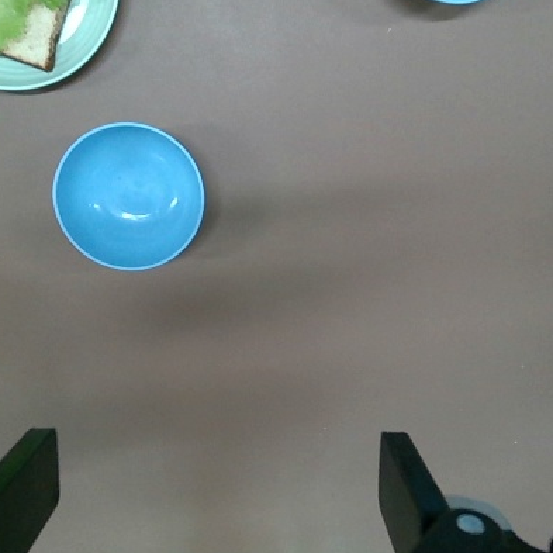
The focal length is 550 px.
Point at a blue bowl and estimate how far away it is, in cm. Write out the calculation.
Location: (128, 192)
Opposite edges: (52, 196), (203, 196)
Apparent size = 203 - 52 = 151 px
Real size: about 13.2 cm
Distance from the camera = focal length * real size / apparent size = 550 * 13.2 / 151 = 48.1 cm
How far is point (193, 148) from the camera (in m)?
0.53
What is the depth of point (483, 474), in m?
0.64
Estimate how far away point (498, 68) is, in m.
0.53
